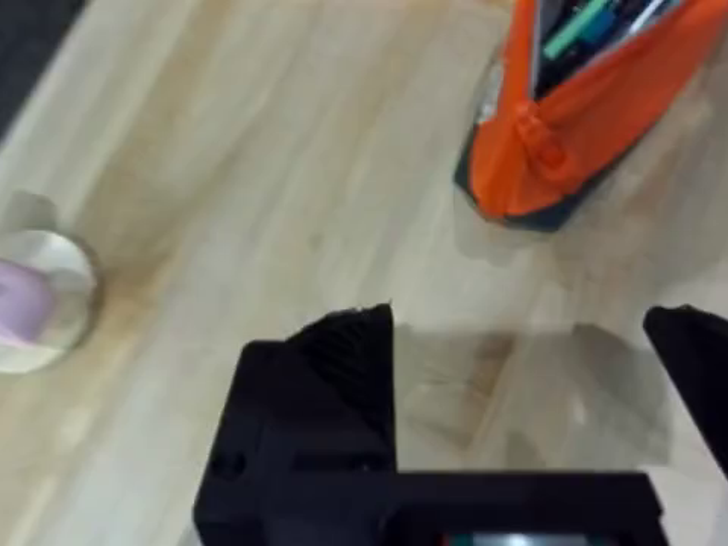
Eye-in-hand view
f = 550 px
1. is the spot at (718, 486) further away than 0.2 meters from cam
yes
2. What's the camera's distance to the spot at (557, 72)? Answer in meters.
about 0.323 meters
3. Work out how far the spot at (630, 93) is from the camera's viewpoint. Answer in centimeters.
about 28.8 centimeters
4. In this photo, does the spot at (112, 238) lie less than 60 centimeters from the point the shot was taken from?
yes
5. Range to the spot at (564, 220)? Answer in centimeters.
about 33.8 centimeters
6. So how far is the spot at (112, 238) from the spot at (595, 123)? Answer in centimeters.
about 32.5 centimeters
